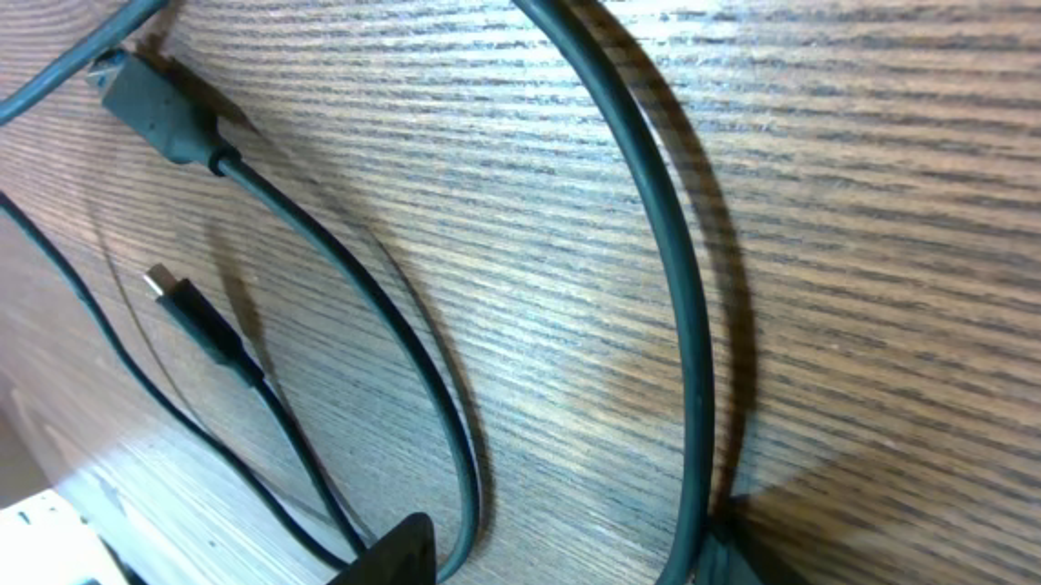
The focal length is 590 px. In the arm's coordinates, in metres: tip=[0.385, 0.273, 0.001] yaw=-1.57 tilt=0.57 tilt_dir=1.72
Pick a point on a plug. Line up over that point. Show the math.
Plug: at (168, 117)
Spot straight below the gripper: (621, 487)
Gap right in the picture ≈ -0.107 m
Gap up in the picture ≈ 0.055 m
Picture right, in the arm's axes = (cos(yaw), sin(yaw)) = (cos(-1.57), sin(-1.57)) = (0.001, -1.000)
Picture up, in the arm's axes = (-sin(yaw), cos(yaw)) = (1.000, 0.001)
Move = gap right × picture right + gap up × picture up = -0.107 × (0.001, -1.000) + 0.055 × (1.000, 0.001) = (0.055, 0.107) m
New position = tip + move = (0.385, 0.273) + (0.055, 0.107) = (0.440, 0.380) m
Distance to move = √(0.055² + 0.107²) = 0.120 m
Lined up already (within 0.02 m)? 0.120 ≥ 0.02, so no
